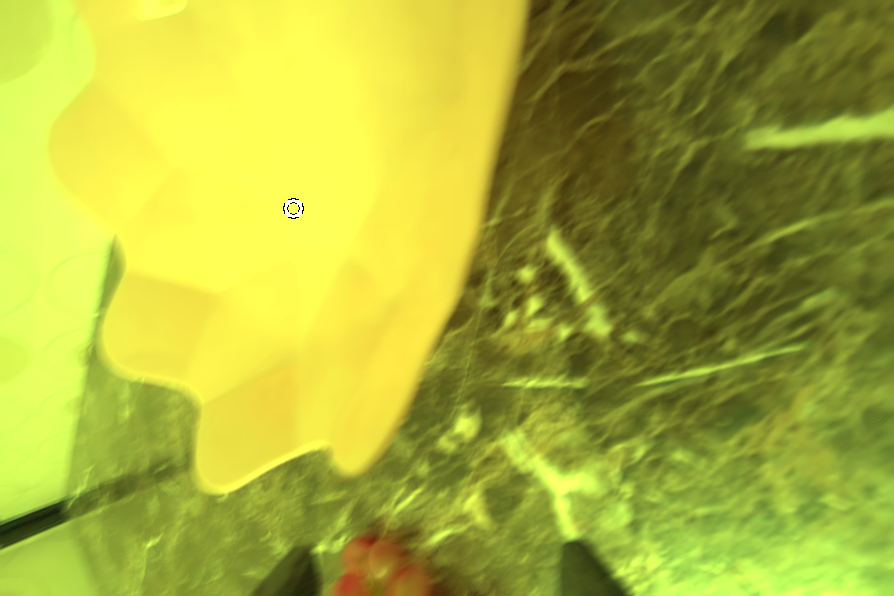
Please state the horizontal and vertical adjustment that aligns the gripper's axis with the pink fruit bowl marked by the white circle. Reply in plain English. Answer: The sideways and vertical offset from the gripper's axis to the pink fruit bowl marked by the white circle is 7.3 centimeters left and 5.4 centimeters up.
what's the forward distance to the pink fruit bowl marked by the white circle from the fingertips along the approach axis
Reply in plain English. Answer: The remaining forward travel before the fingers are even with the pink fruit bowl marked by the white circle is 14.7 centimeters.
